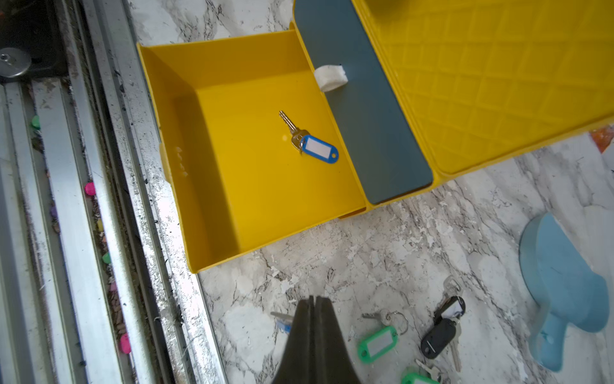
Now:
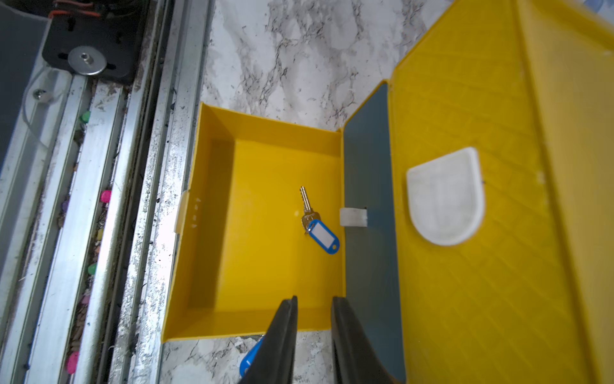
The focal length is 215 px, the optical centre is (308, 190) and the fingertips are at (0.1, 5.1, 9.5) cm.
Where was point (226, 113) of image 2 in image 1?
[169, 51]
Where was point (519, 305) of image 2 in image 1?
out of view
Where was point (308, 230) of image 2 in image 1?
[302, 148]
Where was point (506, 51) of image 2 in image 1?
out of view
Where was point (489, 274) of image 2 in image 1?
out of view
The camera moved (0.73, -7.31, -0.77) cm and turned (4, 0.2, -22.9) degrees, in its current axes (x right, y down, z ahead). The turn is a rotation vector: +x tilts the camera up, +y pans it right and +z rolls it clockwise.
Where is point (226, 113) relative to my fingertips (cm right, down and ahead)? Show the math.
Same point in image 1: (169, 51)
Lens distortion: small
With the camera's turn undone = (169, 51) rotated by (-4, -0.2, 22.9) degrees = (234, 30)
Shift in y = 30 - 113 = -83 px
Pixels from centre = 30 - 190 = -160 px
Depth = (focal length · move down - pixels from centre · move ahead) / shift = (215 · (-7.31) - (-160) · (-0.77)) / (-83) = (-1571.65 - 123.2) / (-83) = -1694.85 / (-83) = 20.4 cm
Right of the camera ≈ -7.8 cm
Down from the camera ≈ -6.8 cm
From the fingertips = (right, down, depth) - fingertips = (-7.8, -6.8, 20.4) - (0.1, 5.1, 9.5) = (-7.9, -11.9, 10.9) cm
Between the fingers? no
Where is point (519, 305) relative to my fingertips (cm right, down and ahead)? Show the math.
Same point in image 1: out of view, so can't triangulate
Depth by eye ≈ 7.6 cm
Right of the camera ≈ 7.5 cm
Down from the camera ≈ 3.8 cm
From the fingertips = (right, down, depth) - fingertips = (7.5, 3.8, 7.6) - (0.1, 5.1, 9.5) = (7.4, -1.3, -1.9) cm
Between the fingers? no
